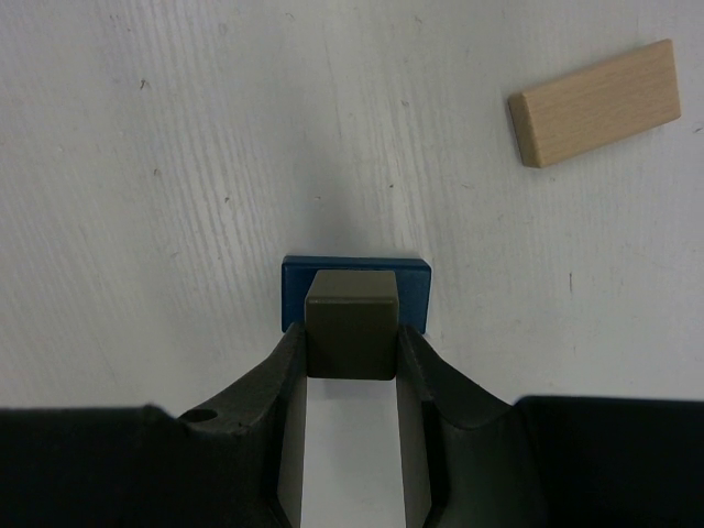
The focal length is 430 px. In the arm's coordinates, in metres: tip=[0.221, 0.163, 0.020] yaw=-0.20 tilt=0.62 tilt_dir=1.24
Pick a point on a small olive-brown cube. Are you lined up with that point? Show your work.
Small olive-brown cube: at (350, 305)
Spot straight below the gripper: (356, 322)
Offset right in the image ≈ -0.004 m
Offset up in the image ≈ 0.014 m
Image right, in the arm's axes = (cos(yaw), sin(yaw)) = (cos(-0.20), sin(-0.20)) = (0.980, -0.199)
Image up, in the arm's axes = (-sin(yaw), cos(yaw)) = (0.199, 0.980)
Move = offset right · image right + offset up · image up = -0.004 · (0.980, -0.199) + 0.014 · (0.199, 0.980) = (-0.001, 0.015) m
Target = tip + move = (0.221, 0.163) + (-0.001, 0.015) = (0.220, 0.178) m
Distance to move = √((-0.001)² + 0.015²) = 0.015 m
Lined up (within 0.02 m)? 0.015 < 0.02, so yes
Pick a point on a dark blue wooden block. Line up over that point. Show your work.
Dark blue wooden block: at (299, 270)
Spot straight below the gripper: (356, 322)
Offset right in the image ≈ -0.020 m
Offset up in the image ≈ 0.014 m
Image right, in the arm's axes = (cos(yaw), sin(yaw)) = (cos(-0.20), sin(-0.20)) = (0.980, -0.199)
Image up, in the arm's axes = (-sin(yaw), cos(yaw)) = (0.199, 0.980)
Move = offset right · image right + offset up · image up = -0.020 · (0.980, -0.199) + 0.014 · (0.199, 0.980) = (-0.017, 0.018) m
Target = tip + move = (0.221, 0.163) + (-0.017, 0.018) = (0.204, 0.181) m
Distance to move = √((-0.017)² + 0.018²) = 0.025 m
Lined up before the move (within 0.02 m)? 0.025 ≥ 0.02, so no
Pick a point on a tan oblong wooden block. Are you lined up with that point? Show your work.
Tan oblong wooden block: at (624, 96)
Spot straight below the gripper: (356, 322)
Offset right in the image ≈ 0.101 m
Offset up in the image ≈ 0.078 m
Image right, in the arm's axes = (cos(yaw), sin(yaw)) = (cos(-0.20), sin(-0.20)) = (0.980, -0.199)
Image up, in the arm's axes = (-sin(yaw), cos(yaw)) = (0.199, 0.980)
Move = offset right · image right + offset up · image up = 0.101 · (0.980, -0.199) + 0.078 · (0.199, 0.980) = (0.115, 0.056) m
Target = tip + move = (0.221, 0.163) + (0.115, 0.056) = (0.336, 0.219) m
Distance to move = √(0.115² + 0.056²) = 0.128 m
Lined up (within 0.02 m)? 0.128 ≥ 0.02, so no
